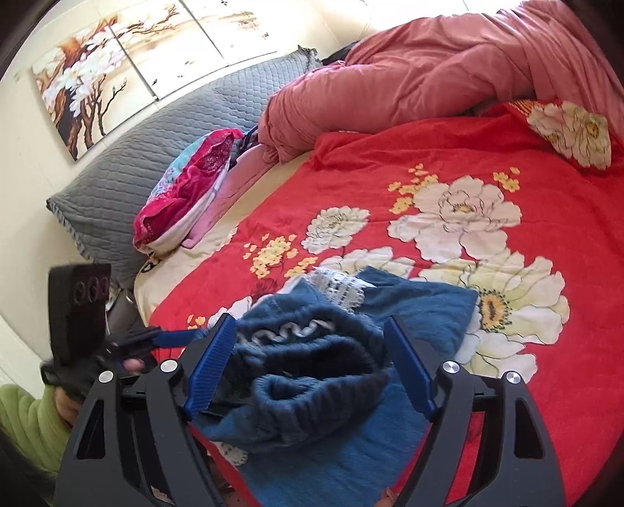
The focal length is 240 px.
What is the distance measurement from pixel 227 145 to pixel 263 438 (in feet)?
3.329

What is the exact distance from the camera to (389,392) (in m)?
0.134

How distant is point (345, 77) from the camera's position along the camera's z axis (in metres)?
0.467

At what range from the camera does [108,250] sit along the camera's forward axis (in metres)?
0.783

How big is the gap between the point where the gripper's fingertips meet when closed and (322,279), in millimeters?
103

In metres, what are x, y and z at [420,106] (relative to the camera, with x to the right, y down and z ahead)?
(0.227, -0.308, 0.382)

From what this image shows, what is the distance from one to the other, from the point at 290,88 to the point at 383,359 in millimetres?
817

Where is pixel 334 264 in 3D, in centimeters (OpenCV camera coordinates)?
(3.2, 1.1, 30.2)

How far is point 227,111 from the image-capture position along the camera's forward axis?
3.690ft

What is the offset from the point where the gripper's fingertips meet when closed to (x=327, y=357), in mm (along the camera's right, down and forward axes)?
(9, 25, 7)

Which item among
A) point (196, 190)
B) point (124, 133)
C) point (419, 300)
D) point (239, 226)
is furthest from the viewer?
point (124, 133)

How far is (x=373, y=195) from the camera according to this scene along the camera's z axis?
14.96 inches

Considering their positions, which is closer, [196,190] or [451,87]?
[451,87]

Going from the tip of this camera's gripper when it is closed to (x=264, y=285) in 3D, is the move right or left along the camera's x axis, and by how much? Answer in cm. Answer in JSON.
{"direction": "left", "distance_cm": 6.7}

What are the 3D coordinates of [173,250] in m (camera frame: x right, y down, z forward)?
(-0.490, -0.020, 0.765)

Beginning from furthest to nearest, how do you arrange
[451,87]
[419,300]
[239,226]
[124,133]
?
[124,133] > [239,226] > [451,87] > [419,300]

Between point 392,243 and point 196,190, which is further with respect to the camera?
point 196,190

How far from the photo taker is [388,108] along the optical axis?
0.437 m

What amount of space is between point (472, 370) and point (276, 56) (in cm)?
226.2

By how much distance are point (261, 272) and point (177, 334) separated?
183 millimetres

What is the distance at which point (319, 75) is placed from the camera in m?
0.539

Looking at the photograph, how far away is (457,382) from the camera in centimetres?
6.0

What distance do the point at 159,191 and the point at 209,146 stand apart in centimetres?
27.1

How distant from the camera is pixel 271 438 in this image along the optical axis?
0.356 feet

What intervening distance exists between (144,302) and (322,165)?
0.638 meters

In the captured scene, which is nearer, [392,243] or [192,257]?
[392,243]

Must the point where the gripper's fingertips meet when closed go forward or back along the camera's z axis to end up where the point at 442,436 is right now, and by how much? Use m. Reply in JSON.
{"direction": "back", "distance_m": 0.088}
